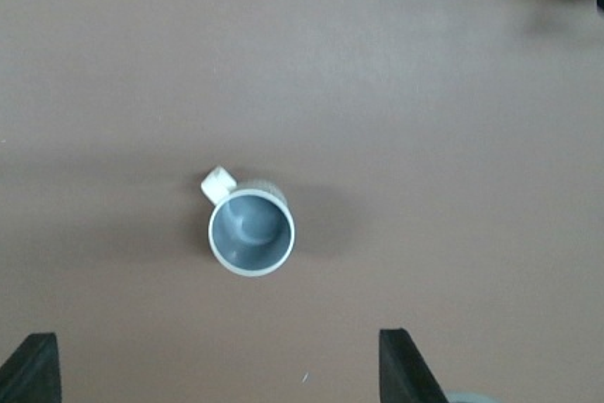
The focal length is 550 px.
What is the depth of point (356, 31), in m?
0.585
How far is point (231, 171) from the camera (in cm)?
60.4
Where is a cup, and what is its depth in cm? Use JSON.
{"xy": [251, 223], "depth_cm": 60.1}
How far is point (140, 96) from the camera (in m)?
0.601
